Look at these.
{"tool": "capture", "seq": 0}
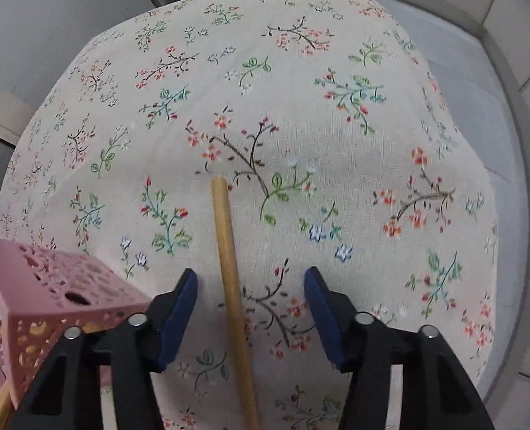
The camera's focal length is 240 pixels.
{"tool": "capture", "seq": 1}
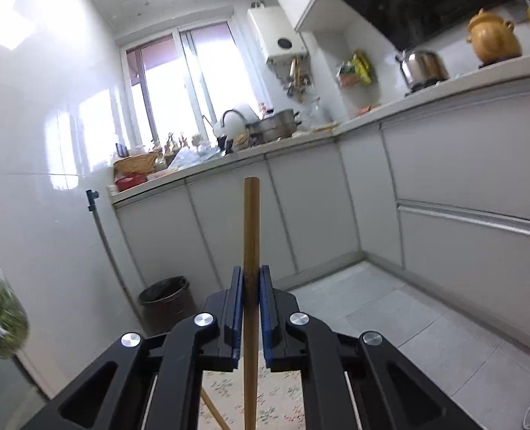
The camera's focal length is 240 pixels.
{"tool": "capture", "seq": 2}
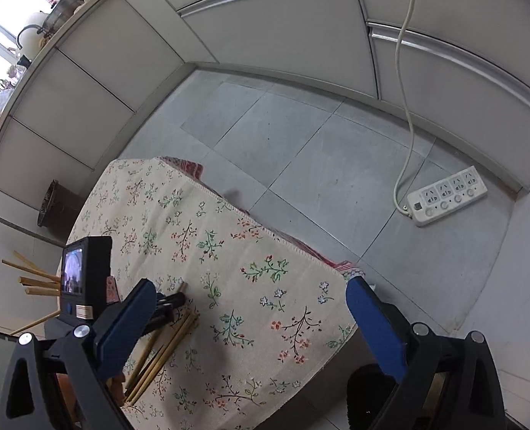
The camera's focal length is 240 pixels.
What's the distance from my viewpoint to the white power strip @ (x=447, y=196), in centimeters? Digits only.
39.7
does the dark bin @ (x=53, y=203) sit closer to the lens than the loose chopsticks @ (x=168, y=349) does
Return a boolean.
False
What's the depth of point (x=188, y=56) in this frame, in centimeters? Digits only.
98.7
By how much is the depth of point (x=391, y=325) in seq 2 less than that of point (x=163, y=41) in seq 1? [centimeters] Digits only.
150.8
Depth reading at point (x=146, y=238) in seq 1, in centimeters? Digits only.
108.1
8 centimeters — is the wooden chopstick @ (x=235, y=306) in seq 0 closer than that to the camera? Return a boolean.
False
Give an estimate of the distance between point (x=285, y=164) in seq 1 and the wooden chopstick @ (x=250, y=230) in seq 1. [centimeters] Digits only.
108.3
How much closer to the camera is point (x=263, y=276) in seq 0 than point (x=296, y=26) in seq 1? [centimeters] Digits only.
112.7
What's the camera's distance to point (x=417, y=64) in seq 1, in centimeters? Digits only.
67.2
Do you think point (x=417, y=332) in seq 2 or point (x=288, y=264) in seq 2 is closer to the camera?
point (x=417, y=332) in seq 2
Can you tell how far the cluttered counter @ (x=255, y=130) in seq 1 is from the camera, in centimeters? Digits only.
137.1
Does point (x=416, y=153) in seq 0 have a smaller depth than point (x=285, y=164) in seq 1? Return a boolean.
True
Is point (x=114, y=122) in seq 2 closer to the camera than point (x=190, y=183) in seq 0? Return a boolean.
False
